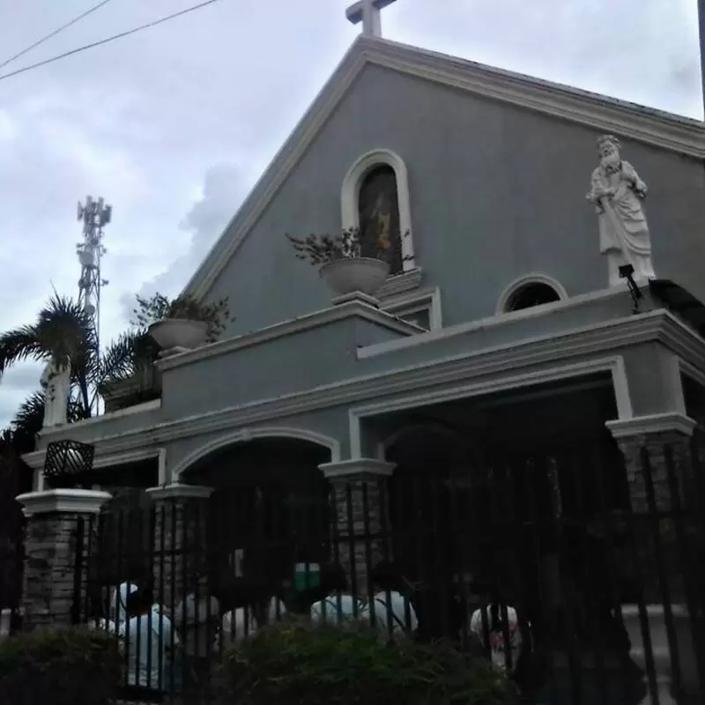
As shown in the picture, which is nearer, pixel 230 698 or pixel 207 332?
pixel 230 698

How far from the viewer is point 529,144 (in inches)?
506

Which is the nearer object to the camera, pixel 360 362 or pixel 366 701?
pixel 366 701

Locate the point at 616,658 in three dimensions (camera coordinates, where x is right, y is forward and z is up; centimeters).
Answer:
(158, 480, -183)

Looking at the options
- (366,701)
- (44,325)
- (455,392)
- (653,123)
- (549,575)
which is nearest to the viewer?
(366,701)

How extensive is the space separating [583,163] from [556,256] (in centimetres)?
152

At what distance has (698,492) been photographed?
421cm

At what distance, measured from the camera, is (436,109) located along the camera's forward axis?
14.1m

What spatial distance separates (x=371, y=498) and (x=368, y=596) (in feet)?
11.4

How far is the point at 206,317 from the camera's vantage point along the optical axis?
1268 centimetres

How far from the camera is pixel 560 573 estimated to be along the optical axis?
459 centimetres

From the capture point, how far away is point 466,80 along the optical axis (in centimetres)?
1370

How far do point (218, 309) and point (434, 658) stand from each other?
1035 cm

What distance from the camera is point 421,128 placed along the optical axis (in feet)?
46.7

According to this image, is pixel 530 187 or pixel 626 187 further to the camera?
pixel 530 187

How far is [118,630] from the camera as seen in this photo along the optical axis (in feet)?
20.0

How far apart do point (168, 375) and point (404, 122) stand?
6385 mm

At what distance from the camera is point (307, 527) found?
5473 millimetres

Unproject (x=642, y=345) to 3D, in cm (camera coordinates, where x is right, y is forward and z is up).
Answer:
(287, 792, 7)

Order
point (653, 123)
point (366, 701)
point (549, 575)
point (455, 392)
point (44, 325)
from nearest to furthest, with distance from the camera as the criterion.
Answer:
point (366, 701)
point (549, 575)
point (455, 392)
point (653, 123)
point (44, 325)

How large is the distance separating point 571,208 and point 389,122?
13.9 ft

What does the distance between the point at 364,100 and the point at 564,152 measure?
4452 mm

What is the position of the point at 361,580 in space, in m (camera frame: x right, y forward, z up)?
(0.08, 7.09, -2.01)
